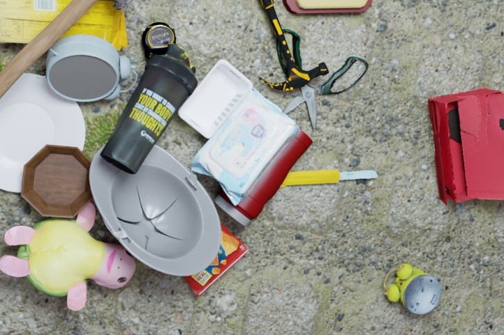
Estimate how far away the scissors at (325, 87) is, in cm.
120.9
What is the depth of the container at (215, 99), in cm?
115.2
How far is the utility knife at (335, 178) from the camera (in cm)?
123.1
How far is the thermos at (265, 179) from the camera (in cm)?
116.7
